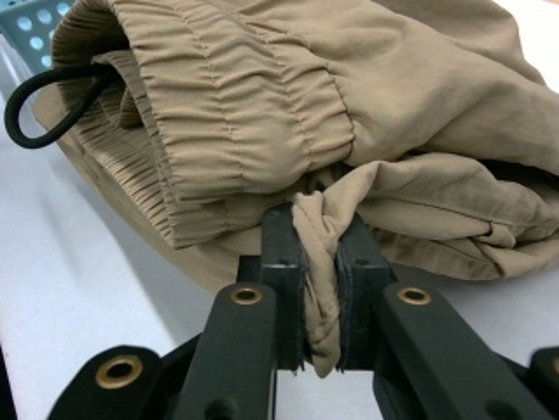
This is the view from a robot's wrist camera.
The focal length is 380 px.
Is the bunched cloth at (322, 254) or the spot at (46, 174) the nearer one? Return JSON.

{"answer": "bunched cloth at (322, 254)"}

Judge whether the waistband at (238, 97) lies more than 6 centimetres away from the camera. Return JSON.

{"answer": true}

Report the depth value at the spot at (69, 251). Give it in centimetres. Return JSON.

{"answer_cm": 22.7}

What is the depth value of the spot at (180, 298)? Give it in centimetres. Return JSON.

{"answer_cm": 20.0}

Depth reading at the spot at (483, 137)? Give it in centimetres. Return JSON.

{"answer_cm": 11.3}

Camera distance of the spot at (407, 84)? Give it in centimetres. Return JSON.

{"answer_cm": 9.8}

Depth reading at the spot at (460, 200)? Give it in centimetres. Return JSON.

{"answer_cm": 11.3}

